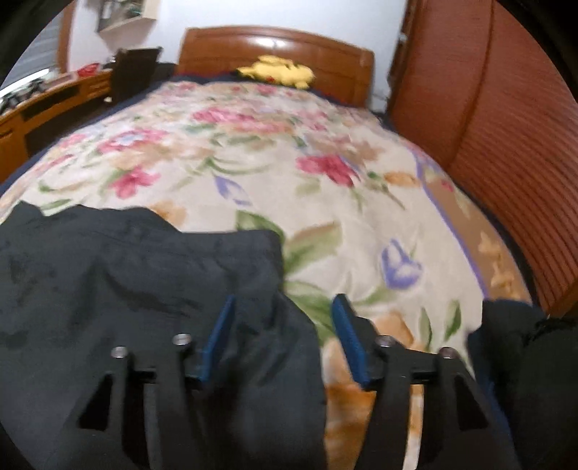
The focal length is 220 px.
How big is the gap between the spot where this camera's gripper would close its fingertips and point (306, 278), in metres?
0.108

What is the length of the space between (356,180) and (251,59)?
56.90 inches

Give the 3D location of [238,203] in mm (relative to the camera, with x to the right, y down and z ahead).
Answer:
(-64, -54, 317)

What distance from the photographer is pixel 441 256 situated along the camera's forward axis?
0.287 m

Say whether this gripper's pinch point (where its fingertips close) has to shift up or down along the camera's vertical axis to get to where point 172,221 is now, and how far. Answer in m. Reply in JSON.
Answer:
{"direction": "up", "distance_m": 0.060}

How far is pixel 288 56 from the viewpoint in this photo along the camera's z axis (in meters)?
1.185

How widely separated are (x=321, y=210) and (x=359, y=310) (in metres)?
0.164

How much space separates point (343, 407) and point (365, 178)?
430mm

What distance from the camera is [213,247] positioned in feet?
0.589

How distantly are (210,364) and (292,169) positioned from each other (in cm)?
39.7

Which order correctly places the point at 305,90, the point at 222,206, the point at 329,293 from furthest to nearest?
1. the point at 305,90
2. the point at 222,206
3. the point at 329,293

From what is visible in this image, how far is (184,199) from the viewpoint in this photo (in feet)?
1.001

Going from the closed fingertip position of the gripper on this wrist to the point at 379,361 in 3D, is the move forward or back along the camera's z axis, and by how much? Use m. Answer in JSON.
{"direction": "back", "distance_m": 0.063}

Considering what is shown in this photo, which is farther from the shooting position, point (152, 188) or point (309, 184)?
point (309, 184)

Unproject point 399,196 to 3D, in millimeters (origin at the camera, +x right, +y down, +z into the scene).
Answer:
(239, -89, 406)

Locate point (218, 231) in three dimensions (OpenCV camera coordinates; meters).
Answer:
(-0.078, -0.011, 0.266)

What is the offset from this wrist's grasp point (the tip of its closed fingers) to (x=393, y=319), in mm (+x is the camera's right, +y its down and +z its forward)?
(120, 50, 80)

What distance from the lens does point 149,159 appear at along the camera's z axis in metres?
0.383

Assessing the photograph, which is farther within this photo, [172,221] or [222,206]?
[222,206]

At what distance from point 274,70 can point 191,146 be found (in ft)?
3.569

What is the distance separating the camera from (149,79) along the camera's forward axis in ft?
3.206

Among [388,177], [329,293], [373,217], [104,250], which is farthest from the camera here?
[388,177]

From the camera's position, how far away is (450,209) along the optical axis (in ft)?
1.173

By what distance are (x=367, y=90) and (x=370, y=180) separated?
1385mm

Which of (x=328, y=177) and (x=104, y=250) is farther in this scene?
(x=328, y=177)

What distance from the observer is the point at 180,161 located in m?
0.387

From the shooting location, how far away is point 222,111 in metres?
0.742
